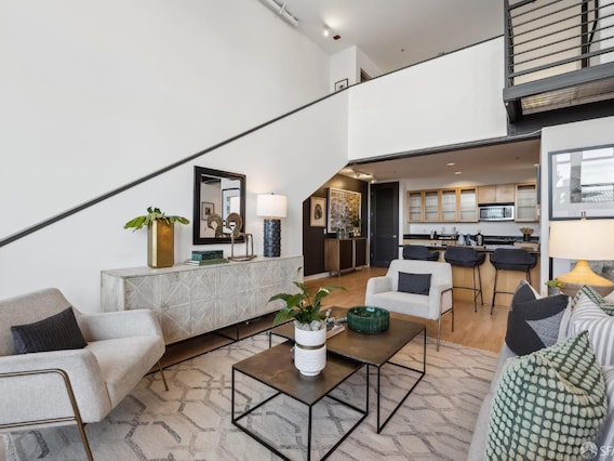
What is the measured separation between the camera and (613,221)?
7.53ft

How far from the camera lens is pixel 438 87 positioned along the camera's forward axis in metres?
4.38

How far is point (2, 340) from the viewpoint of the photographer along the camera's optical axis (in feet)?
5.43

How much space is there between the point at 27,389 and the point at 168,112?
2755 millimetres

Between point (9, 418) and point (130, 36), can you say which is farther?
point (130, 36)

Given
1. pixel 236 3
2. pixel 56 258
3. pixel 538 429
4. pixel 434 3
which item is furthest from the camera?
pixel 434 3

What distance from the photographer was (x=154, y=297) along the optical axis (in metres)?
2.60

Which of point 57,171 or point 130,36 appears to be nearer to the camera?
point 57,171

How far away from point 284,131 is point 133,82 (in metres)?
1.96

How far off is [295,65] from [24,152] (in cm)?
418

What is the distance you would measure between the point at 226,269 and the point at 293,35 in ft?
14.3

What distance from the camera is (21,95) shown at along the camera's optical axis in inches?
92.7

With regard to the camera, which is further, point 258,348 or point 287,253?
point 287,253

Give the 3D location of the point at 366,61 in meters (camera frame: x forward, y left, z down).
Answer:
(6.52, -1.28, -3.62)

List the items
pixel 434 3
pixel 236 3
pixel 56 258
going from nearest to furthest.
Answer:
pixel 56 258
pixel 236 3
pixel 434 3

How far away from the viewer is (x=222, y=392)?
226 centimetres

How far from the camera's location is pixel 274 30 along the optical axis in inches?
190

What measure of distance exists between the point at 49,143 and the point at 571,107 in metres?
5.13

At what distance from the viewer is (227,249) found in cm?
385

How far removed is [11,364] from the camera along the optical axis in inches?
56.1

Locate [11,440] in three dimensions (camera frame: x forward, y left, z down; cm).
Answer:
(167, 162, 115)

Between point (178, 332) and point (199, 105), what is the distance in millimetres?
2553

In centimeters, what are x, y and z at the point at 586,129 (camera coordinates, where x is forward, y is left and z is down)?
(328, -300, -109)
